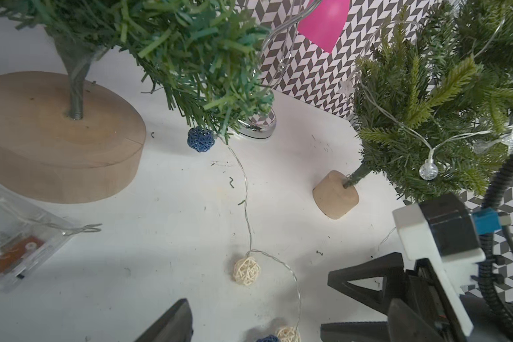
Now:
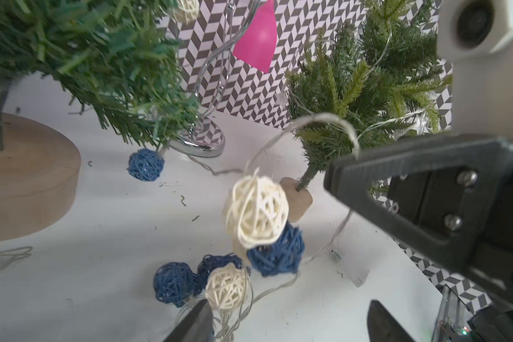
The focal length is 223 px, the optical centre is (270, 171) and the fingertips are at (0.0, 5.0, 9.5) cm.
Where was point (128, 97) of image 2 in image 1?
[201, 86]
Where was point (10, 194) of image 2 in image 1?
[87, 165]
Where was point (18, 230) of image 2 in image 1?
[90, 196]
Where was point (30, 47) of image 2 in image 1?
[113, 24]
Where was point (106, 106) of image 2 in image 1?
[175, 87]
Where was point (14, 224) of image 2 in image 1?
[87, 191]
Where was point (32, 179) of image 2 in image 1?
[105, 151]
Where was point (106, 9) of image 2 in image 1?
out of view
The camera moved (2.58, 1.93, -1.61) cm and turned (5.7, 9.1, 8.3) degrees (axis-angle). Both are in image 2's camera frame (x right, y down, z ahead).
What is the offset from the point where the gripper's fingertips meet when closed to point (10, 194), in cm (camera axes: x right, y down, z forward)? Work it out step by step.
Same point in image 1: (87, 165)
Lens distortion: small
With the camera's turn undone = (87, 165) rotated by (-5.7, -9.1, -8.3) degrees = (19, 222)
Shift in y = 222 - 194 = 28 px
Pixels from centre = 222 - 171 = 51 px
Depth = (focal length × move down - pixels from centre × move ahead) / shift = (223 × 1.93 - 51 × (-1.61)) / 28 = (430.39 - (-82.11)) / 28 = 512.5 / 28 = 18.3 cm
Right of the camera ≈ -21.5 cm
Down from the camera ≈ 1.7 cm
From the fingertips = (right, down, depth) - fingertips = (-21.5, 1.7, 18.3) - (0.0, 5.0, 9.5) = (-21.5, -3.3, 8.8) cm
If I closed now, would that point be between the fingertips? no
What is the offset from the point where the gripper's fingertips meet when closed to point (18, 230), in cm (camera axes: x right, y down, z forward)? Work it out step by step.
Same point in image 1: (90, 196)
Lens distortion: small
With the camera's turn undone = (90, 196) rotated by (-5.7, -9.1, -8.3) degrees = (25, 259)
Shift in y = 259 - 230 = 29 px
Pixels from centre = 259 - 171 = 88 px
Depth = (focal length × move down - pixels from centre × move ahead) / shift = (223 × 1.93 - 88 × (-1.61)) / 29 = (430.39 - (-141.68)) / 29 = 572.07 / 29 = 19.7 cm
Right of the camera ≈ -22.5 cm
Down from the camera ≈ 4.9 cm
From the fingertips = (right, down, depth) - fingertips = (-22.5, 4.9, 19.7) - (0.0, 5.0, 9.5) = (-22.5, -0.1, 10.2) cm
If I closed now, would that point be between the fingertips? no
